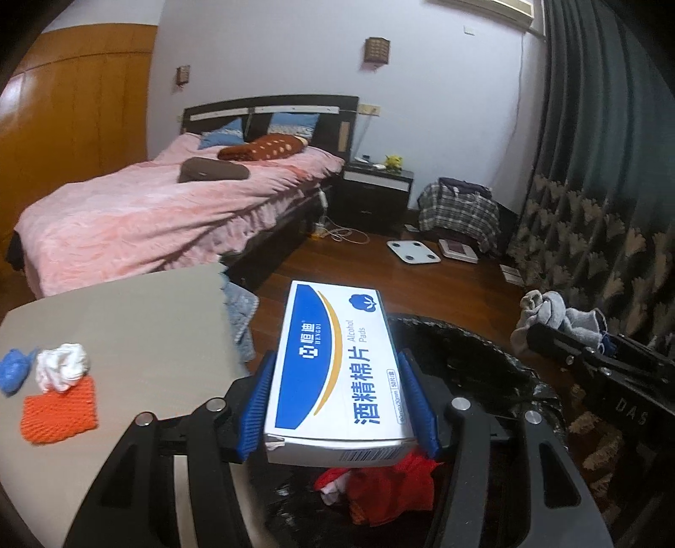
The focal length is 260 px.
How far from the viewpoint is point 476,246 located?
1776mm

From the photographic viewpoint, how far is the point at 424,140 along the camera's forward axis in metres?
1.70

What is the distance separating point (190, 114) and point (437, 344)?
3.06 metres

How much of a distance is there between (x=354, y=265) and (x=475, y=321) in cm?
72.3

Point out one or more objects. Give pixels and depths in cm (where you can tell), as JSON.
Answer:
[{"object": "orange foam net", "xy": [58, 409]}, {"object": "black-lined trash bin", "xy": [484, 358], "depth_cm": 30.6}, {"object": "white crumpled tissue", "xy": [63, 364]}, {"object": "grey table", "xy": [139, 312], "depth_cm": 29.2}, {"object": "blue wad", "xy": [15, 369]}]

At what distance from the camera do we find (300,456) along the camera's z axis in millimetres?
79

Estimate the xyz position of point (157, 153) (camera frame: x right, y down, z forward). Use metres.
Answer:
(-2.292, -1.698, 2.355)

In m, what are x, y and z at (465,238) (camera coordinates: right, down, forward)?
(0.975, -0.367, 1.777)

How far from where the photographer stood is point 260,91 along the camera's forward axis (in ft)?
5.81

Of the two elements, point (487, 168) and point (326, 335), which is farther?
point (487, 168)

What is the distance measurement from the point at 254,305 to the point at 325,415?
18.82 inches

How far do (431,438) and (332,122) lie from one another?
2.15m

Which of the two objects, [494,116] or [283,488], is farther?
[494,116]

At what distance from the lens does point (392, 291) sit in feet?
4.19

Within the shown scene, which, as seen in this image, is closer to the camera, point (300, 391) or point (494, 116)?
point (300, 391)

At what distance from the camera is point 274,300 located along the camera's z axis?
112.4 cm

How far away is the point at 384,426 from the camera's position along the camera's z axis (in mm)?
82

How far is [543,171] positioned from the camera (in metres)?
1.20
